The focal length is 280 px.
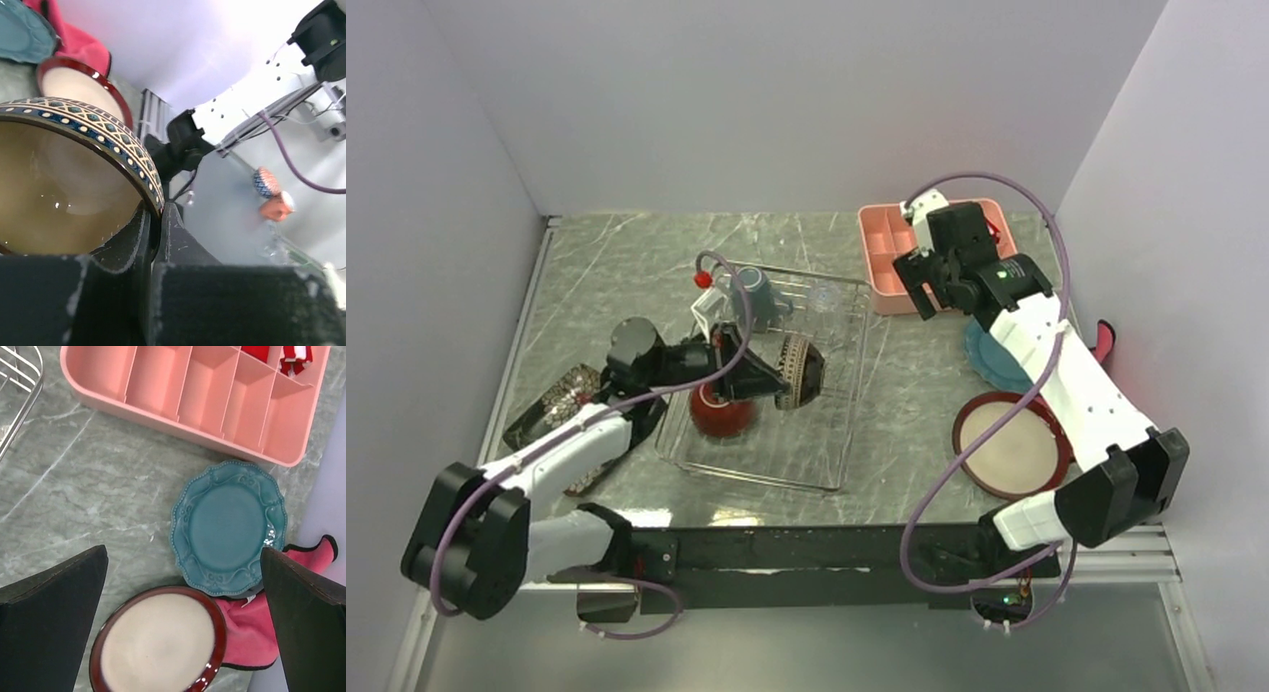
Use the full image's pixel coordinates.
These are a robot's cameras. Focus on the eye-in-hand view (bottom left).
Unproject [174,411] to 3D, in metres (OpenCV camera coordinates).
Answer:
(0.002, -0.125, 0.329)

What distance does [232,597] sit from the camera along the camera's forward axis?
0.437 metres

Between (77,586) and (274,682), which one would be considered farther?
(274,682)

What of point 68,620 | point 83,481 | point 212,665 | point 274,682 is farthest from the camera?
point 274,682

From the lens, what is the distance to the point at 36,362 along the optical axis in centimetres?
32.6

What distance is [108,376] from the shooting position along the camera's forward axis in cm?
35.0

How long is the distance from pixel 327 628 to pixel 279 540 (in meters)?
0.407

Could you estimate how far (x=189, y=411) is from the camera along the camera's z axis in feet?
1.287

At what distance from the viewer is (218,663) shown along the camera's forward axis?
440 mm

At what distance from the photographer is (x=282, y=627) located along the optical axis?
0.361ft

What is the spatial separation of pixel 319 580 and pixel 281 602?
0.023 meters

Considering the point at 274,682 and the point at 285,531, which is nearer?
the point at 285,531

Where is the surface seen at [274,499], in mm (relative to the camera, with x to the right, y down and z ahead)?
(162, -31, 443)

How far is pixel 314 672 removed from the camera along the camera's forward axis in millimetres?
81

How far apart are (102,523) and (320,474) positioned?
412mm

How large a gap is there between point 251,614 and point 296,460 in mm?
250

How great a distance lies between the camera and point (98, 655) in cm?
37.9

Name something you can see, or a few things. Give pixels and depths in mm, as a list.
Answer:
- red-rimmed cream plate (158, 641): 414 mm
- teal scalloped plate (229, 526): 432 mm
- pink-red cloth (255, 634): 446 mm
